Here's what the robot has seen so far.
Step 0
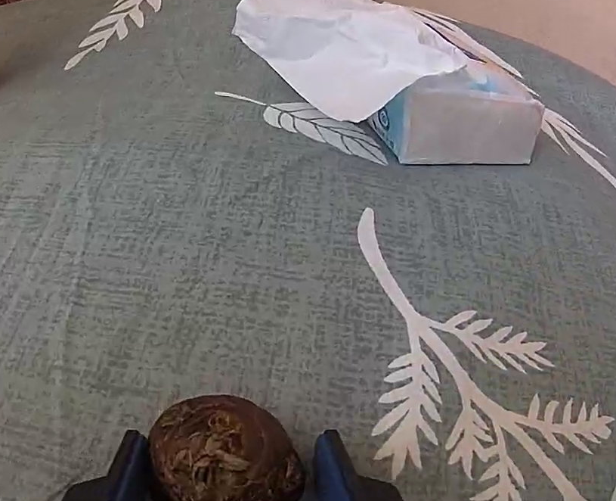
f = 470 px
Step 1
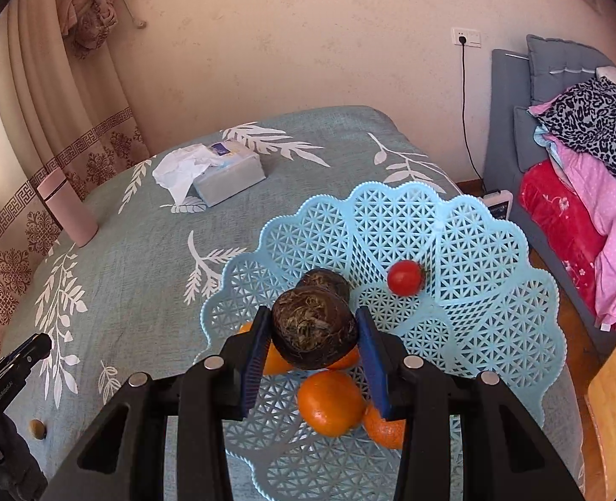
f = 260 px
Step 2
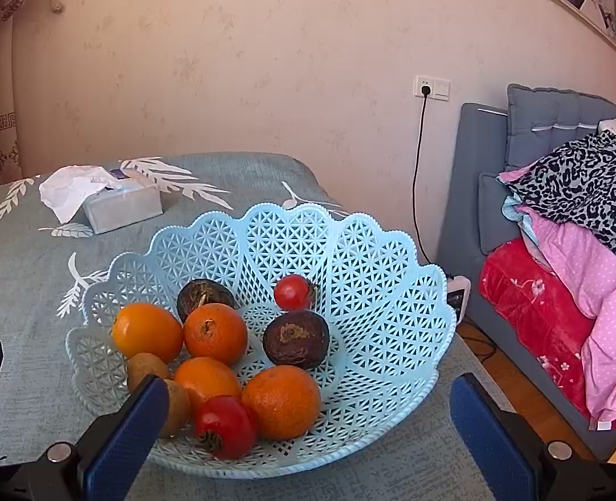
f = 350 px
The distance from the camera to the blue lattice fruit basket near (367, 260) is 10 in.
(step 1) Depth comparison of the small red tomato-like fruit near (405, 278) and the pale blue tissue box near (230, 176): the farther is the pale blue tissue box.
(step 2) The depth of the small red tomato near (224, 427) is 5 in.
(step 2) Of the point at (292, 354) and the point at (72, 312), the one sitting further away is the point at (72, 312).
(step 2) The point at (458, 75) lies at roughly 49 in from the camera.
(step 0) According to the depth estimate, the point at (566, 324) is 7 in from the camera.
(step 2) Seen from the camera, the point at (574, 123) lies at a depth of 48 in.
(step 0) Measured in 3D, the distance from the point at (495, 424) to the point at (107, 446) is 5 in.
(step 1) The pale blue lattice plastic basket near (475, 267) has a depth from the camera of 6 in.
